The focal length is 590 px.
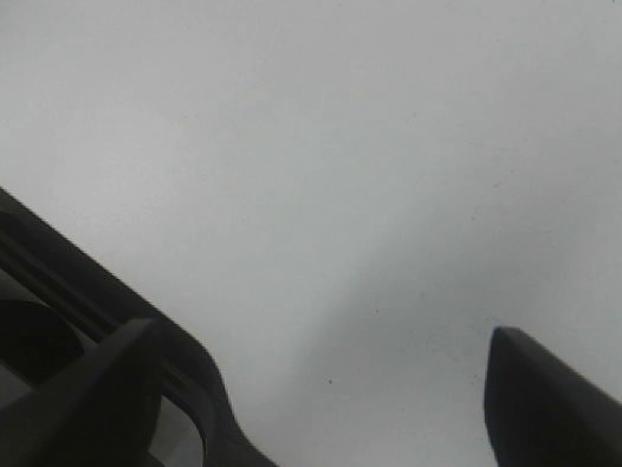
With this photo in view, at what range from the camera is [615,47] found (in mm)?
321

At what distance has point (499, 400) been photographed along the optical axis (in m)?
0.116

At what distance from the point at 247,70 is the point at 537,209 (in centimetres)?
17.4

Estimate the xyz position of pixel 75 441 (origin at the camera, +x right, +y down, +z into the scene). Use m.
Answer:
(-0.031, 0.027, 0.080)

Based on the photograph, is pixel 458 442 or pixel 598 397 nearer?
pixel 598 397

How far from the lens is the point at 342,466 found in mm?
310

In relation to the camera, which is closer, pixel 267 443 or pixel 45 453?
pixel 45 453

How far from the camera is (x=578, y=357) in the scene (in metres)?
0.315

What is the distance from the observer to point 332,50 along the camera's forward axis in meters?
0.315

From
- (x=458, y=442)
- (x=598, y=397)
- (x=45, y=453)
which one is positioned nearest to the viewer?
(x=45, y=453)

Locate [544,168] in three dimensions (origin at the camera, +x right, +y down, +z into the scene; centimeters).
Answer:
(12.7, -3.5, 31.8)

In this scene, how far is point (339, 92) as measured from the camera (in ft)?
1.032

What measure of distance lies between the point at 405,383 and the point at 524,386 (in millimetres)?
213

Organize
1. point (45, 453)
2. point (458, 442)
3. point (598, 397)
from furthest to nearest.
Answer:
1. point (458, 442)
2. point (598, 397)
3. point (45, 453)

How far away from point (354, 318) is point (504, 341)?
202mm

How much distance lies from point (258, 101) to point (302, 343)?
5.18 inches

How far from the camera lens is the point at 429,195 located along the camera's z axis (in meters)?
0.316

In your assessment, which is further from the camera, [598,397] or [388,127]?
[388,127]

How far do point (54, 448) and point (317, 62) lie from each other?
0.888 ft

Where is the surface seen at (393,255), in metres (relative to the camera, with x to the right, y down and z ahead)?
(0.044, 0.012, 0.316)

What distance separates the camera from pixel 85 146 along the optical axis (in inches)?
12.62

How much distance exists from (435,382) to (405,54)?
0.175 m

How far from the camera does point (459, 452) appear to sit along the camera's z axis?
311 mm
